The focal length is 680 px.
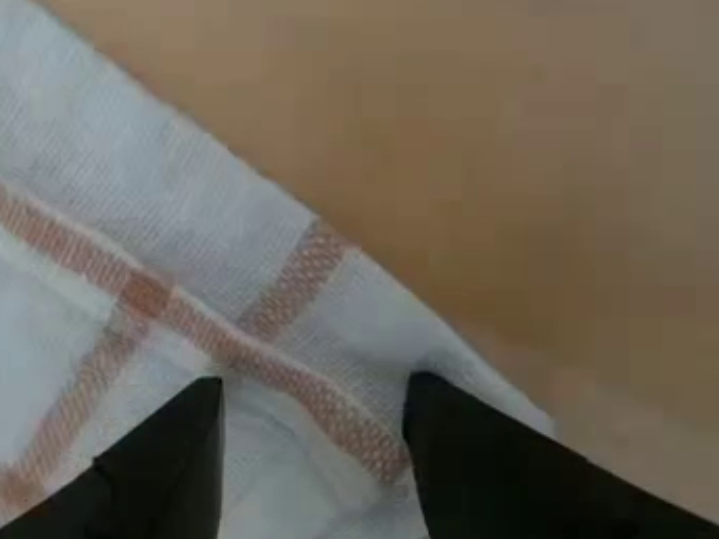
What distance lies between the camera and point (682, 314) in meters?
0.106

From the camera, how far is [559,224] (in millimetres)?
103

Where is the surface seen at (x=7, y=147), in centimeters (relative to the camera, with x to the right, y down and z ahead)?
(-5.5, -1.9, 10.0)

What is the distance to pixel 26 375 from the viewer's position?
0.109m

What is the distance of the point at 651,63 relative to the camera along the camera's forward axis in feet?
0.320

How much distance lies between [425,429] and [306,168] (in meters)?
0.042

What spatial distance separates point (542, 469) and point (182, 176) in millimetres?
64

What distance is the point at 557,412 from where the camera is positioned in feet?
0.360

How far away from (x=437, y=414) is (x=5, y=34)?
8.4cm

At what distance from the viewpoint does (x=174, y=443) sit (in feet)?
0.247

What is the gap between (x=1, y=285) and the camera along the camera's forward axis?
10.5 cm

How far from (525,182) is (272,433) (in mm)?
55

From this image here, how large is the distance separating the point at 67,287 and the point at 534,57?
0.256ft

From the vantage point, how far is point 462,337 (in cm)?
10.7

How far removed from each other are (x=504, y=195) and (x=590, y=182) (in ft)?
0.038

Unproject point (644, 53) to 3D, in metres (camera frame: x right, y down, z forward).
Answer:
(0.037, -0.029, 0.097)

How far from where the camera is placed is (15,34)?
96 mm

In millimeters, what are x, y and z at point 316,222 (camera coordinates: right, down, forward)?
(-7, -7, 102)
